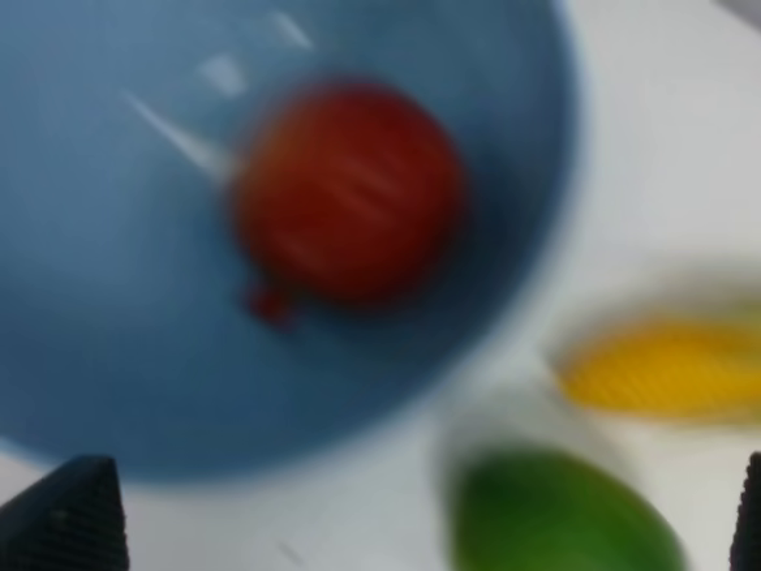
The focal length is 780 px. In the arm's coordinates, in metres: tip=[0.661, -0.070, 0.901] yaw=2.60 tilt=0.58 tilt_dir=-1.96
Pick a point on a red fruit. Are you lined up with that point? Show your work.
Red fruit: pixel (352, 189)
Going straight down, the gripper lands at: (467, 491)
Error right in the image ≈ -0.030 m
Error up in the image ≈ 0.085 m
Image right, in the arm's axes = (cos(yaw), sin(yaw)) = (cos(2.60), sin(2.60)) = (-0.857, 0.516)
Image up, in the arm's axes = (-sin(yaw), cos(yaw)) = (-0.516, -0.857)
Move = error right · image right + error up · image up = -0.030 · (-0.857, 0.516) + 0.085 · (-0.516, -0.857) = (-0.018, -0.088) m
Target = tip + move = (0.661, -0.070) + (-0.018, -0.088) = (0.643, -0.158) m
Length of the move = √((-0.018)² + (-0.088)²) = 0.090 m
Lined up (within 0.02 m)? 0.090 ≥ 0.02, so no
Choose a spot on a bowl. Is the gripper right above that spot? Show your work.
Bowl: pixel (97, 266)
Going straight down, the gripper lands at: (467, 491)
Error right in the image ≈ -0.118 m
Error up in the image ≈ 0.072 m
Image right, in the arm's axes = (cos(yaw), sin(yaw)) = (cos(2.60), sin(2.60)) = (-0.857, 0.516)
Image up, in the arm's axes = (-sin(yaw), cos(yaw)) = (-0.516, -0.857)
Move = error right · image right + error up · image up = -0.118 · (-0.857, 0.516) + 0.072 · (-0.516, -0.857) = (0.064, -0.123) m
Target = tip + move = (0.661, -0.070) + (0.064, -0.123) = (0.725, -0.193) m
Length of the move = √(0.064² + (-0.123)²) = 0.139 m
Lined up (within 0.02 m)? 0.139 ≥ 0.02, so no
